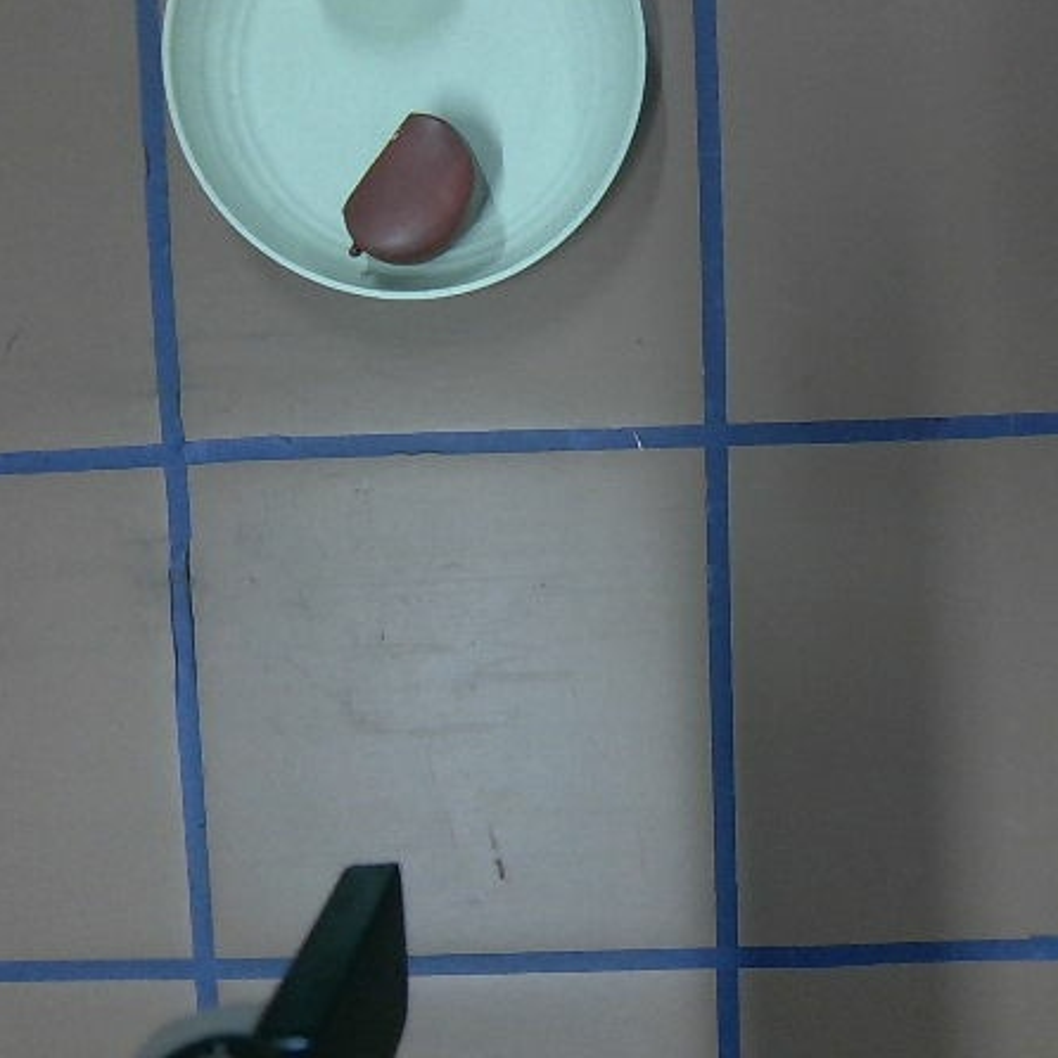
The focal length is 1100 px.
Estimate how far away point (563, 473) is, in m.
0.486
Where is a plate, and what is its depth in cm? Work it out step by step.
Position in the image: (572, 62)
Opposite edges: (169, 110), (641, 110)
Span in pixels = 641 - 169 = 472 px
True span: about 19.6 cm
Distance = focal length * true span / span in pixels = 1100 * 19.6 / 472 = 45.7 cm
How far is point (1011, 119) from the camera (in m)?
0.473
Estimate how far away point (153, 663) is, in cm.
49.5
